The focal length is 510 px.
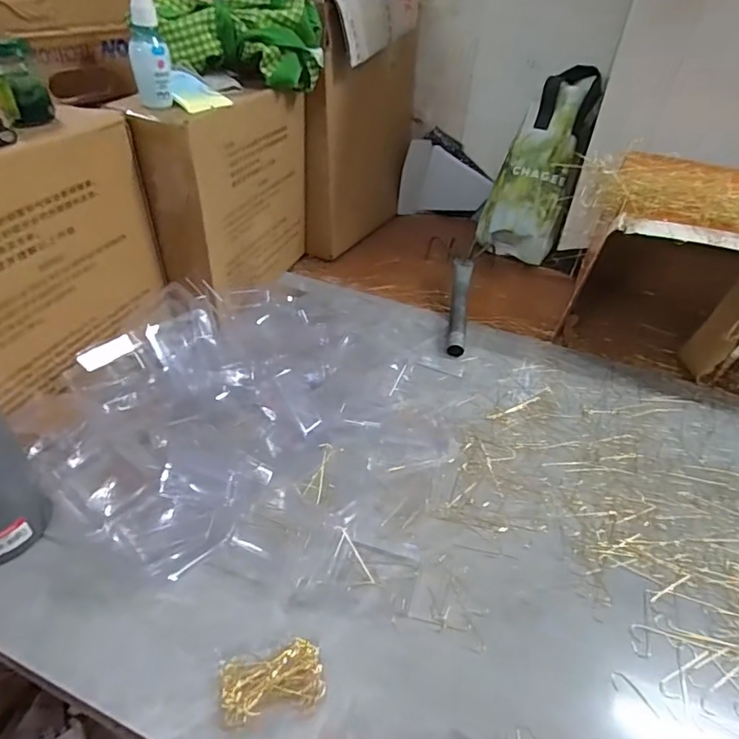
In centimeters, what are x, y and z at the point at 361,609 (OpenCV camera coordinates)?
(-0.7, 19.9, 42.5)

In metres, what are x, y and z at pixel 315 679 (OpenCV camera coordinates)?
(-0.039, 0.225, 0.373)

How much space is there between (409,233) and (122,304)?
593 mm

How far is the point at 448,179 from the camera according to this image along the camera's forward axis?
1.064 meters

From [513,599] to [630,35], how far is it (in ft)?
2.735

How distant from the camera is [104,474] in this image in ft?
1.759

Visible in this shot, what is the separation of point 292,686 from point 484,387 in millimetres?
406

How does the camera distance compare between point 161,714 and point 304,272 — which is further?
point 304,272

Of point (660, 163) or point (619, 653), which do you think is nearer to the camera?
point (619, 653)

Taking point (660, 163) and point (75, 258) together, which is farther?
point (660, 163)

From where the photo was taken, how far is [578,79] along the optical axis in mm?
884

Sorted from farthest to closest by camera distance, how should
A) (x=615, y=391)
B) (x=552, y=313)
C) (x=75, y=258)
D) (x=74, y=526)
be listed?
(x=552, y=313) → (x=615, y=391) → (x=75, y=258) → (x=74, y=526)

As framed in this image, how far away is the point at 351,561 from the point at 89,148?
1.538ft

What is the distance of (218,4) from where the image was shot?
2.078ft

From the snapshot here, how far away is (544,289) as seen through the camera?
90.1 centimetres

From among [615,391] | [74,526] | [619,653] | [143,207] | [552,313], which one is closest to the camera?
[619,653]

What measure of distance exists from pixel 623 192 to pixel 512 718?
22.53 inches

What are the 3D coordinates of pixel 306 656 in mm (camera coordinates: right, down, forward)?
(-46, 213, 382)

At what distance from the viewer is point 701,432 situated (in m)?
0.627

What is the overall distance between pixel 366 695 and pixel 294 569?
0.116 m

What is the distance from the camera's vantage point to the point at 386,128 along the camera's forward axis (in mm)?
953

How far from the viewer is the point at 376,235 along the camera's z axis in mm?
1003

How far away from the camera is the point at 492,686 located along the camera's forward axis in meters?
0.387
